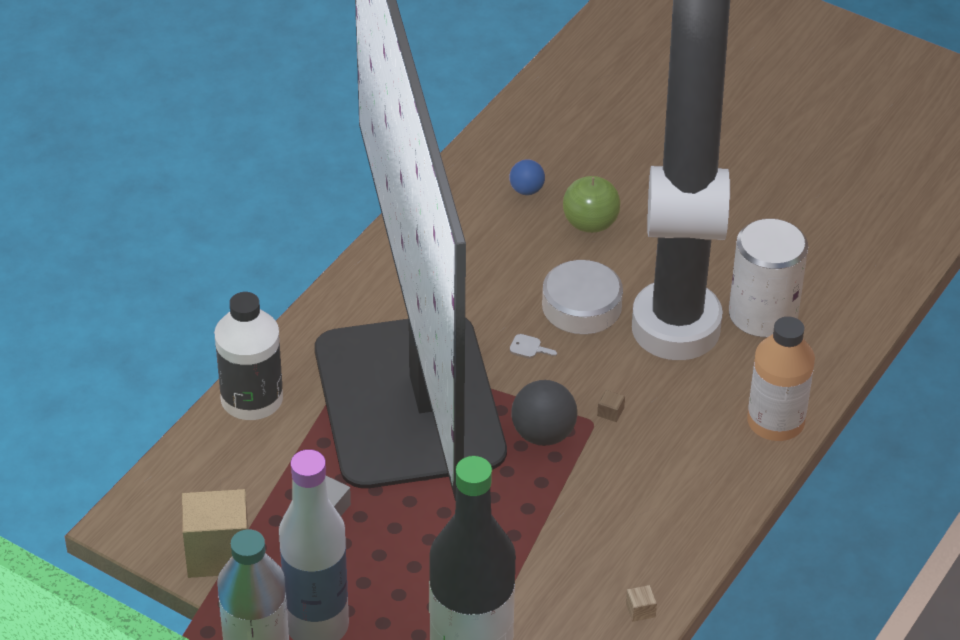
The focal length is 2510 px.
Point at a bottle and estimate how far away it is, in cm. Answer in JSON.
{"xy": [472, 565], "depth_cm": 217.3}
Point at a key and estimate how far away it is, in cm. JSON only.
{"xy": [528, 347], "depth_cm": 263.8}
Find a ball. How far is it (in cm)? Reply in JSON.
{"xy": [527, 177], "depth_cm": 278.0}
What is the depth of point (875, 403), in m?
3.77
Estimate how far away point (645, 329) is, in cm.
262.0
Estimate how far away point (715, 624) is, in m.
3.47
